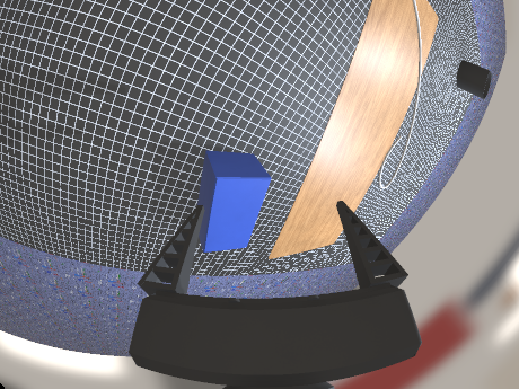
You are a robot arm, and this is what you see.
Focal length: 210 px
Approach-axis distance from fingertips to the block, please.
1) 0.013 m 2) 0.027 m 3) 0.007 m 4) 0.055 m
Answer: 4
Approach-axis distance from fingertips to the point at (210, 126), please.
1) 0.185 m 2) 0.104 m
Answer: 2
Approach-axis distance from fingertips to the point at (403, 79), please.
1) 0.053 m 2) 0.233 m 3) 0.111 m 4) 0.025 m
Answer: 2
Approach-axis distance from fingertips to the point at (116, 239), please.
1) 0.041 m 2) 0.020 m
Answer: 1
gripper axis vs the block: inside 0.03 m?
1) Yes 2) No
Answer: 2
